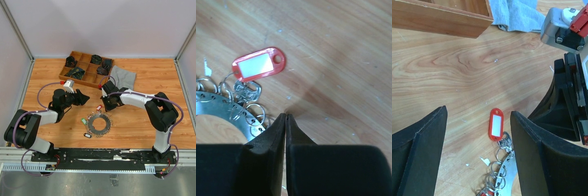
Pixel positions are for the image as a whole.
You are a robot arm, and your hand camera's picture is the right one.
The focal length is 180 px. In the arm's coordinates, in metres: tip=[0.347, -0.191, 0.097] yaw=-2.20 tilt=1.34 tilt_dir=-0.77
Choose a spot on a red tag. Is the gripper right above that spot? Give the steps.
Red tag: pixel (496, 124)
Where the gripper would land: (441, 130)
Offset right in the image ~ 0.081 m
Offset up in the image ~ 0.019 m
Image right, in the arm's axes = (cos(yaw), sin(yaw)) = (cos(-2.20), sin(-2.20)) = (-0.589, -0.808)
Image up, in the arm's axes = (-sin(yaw), cos(yaw)) = (0.808, -0.589)
Move = offset right * image right + offset up * image up = 0.081 * (-0.589, -0.808) + 0.019 * (0.808, -0.589) = (-0.032, -0.077) m
New position = tip + move = (0.347, -0.191) + (-0.032, -0.077) = (0.315, -0.268) m
Distance to move = sqrt((-0.032)**2 + (-0.077)**2) = 0.083 m
Lined up (within 0.02 m)? 0.083 >= 0.02, so no
